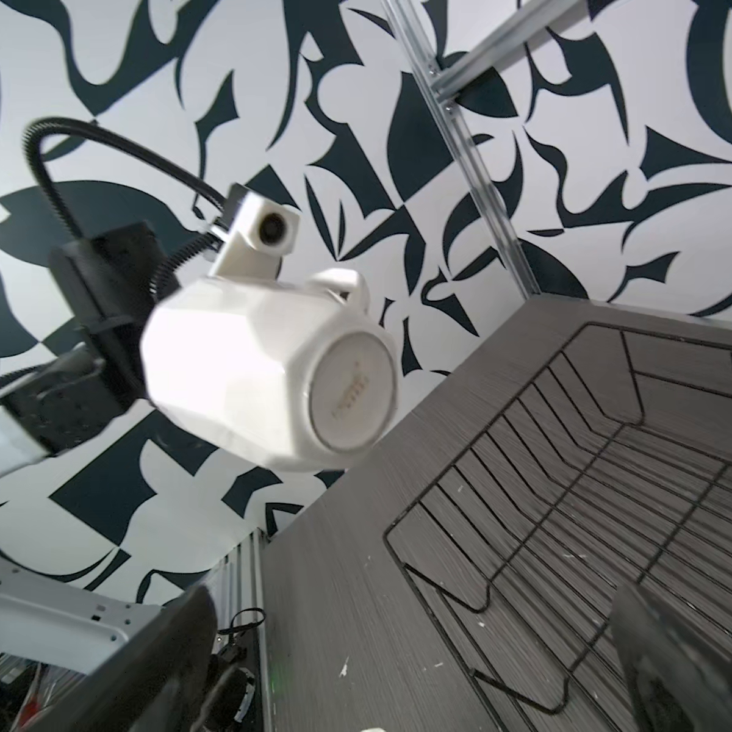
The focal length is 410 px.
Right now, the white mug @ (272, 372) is nine centimetres from the gripper tips.
